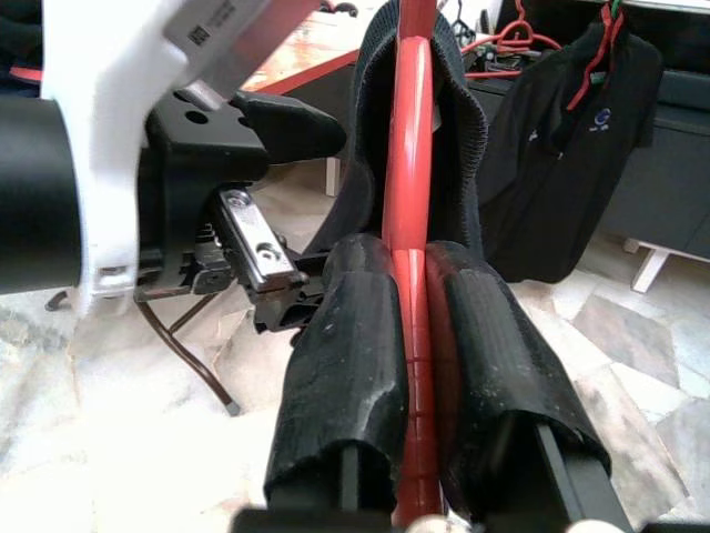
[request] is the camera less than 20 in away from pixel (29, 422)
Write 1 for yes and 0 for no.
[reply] 0
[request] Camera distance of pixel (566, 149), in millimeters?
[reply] The depth is 976 mm.
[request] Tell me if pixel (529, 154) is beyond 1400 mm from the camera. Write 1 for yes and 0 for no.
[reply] 0
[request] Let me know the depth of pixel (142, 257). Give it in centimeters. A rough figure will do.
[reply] Somewhere near 11 cm.
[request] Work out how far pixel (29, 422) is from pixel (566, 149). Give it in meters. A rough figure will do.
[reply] I'd say 1.26 m.
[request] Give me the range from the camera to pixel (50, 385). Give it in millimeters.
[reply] Looks like 971 mm.
